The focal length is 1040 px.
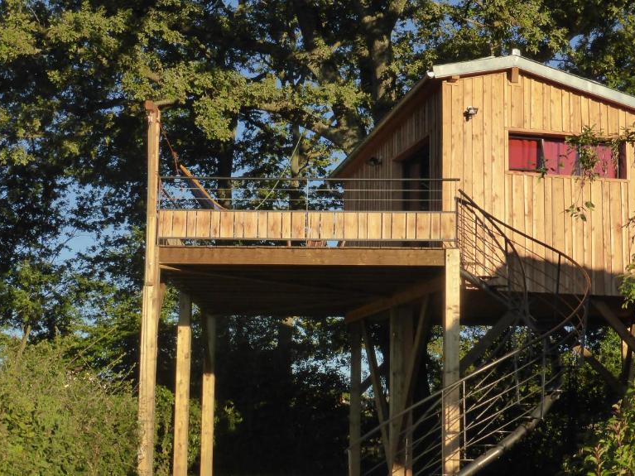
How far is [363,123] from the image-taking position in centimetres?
2584

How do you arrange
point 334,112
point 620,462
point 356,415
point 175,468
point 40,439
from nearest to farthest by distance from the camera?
1. point 620,462
2. point 40,439
3. point 175,468
4. point 356,415
5. point 334,112

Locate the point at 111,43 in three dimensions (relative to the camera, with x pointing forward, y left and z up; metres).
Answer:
(22.63, 4.47, 4.22)

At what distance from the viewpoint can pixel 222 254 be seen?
550 inches

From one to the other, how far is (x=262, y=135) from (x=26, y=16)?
29.3 ft

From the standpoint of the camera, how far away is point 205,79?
23167mm

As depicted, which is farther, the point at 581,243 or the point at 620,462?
the point at 581,243

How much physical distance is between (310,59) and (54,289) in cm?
1003

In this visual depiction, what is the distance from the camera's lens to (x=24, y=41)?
22938 mm

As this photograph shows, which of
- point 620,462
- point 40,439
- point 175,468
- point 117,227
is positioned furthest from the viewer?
point 117,227

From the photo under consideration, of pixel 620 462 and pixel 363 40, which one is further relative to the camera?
pixel 363 40

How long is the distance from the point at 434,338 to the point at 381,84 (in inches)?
385

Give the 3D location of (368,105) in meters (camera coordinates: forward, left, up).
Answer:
(25.35, -1.25, 3.24)

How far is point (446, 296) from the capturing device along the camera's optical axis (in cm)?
1343

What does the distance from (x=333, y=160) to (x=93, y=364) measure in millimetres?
9791

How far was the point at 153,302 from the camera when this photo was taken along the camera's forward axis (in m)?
13.8

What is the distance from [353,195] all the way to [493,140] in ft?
19.9

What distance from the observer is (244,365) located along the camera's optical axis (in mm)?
26263

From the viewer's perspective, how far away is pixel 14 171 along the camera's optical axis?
2898cm

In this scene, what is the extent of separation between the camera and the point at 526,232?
15212 millimetres

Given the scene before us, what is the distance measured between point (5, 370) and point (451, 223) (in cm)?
638

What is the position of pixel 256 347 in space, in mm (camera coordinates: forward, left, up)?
(27932, 1643, -2934)

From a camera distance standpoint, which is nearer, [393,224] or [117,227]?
[393,224]
